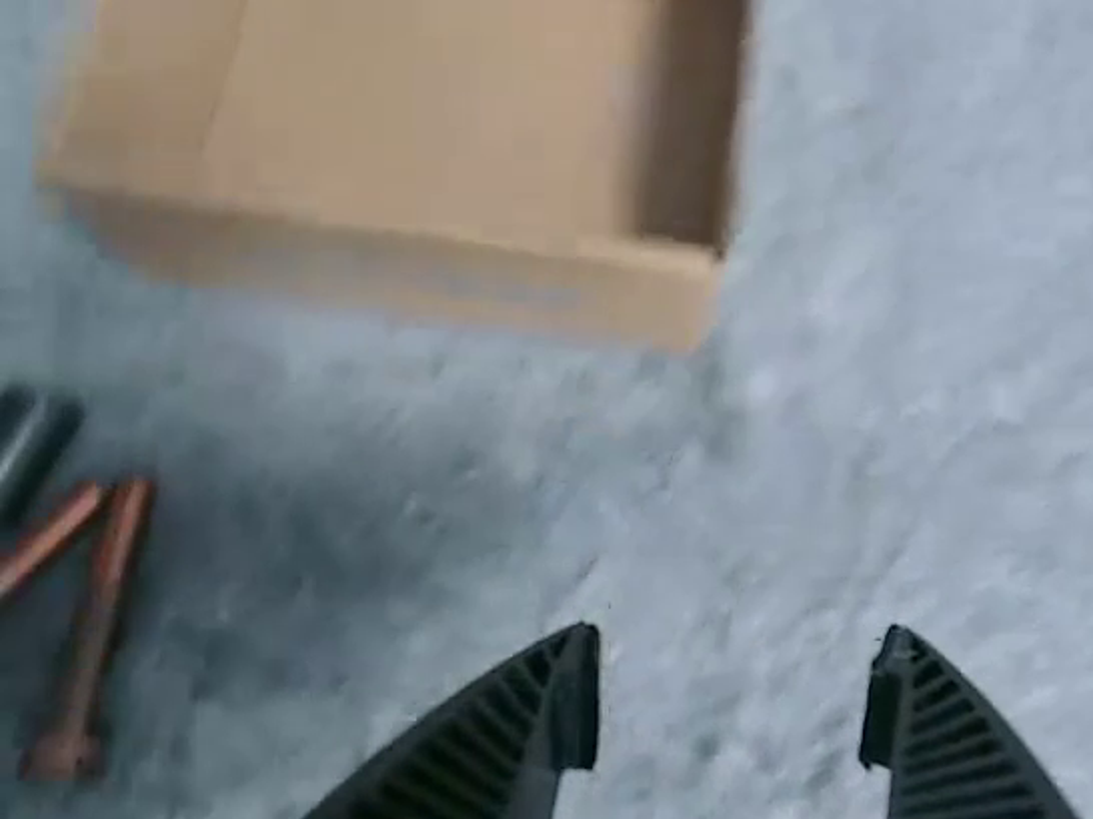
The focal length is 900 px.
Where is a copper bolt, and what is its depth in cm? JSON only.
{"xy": [65, 751], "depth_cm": 20.5}
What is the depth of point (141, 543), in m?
0.224
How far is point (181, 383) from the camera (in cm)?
23.6
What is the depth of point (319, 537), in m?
0.228
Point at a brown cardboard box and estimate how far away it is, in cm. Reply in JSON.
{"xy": [501, 161], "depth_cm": 25.7}
